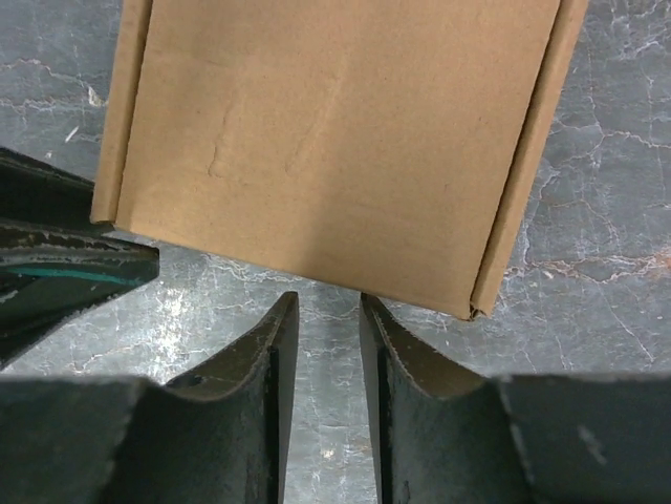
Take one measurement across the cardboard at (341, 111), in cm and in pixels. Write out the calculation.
Physical span ≈ 11.2 cm
Endpoints: (117, 53), (537, 162)
Span in pixels = √((537 - 117)² + (162 - 53)²) = 434 px
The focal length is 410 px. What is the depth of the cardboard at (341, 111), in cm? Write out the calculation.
Distance from the camera = focal length × physical span / span in pixels = 410 × 11.2 / 434 = 10.6 cm
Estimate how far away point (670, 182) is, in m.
0.166
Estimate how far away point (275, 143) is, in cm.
10.8
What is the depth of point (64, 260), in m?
0.097
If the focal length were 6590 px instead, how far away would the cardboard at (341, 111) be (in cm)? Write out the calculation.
Distance from the camera = focal length × physical span / span in pixels = 6590 × 11.2 / 434 = 170.1 cm
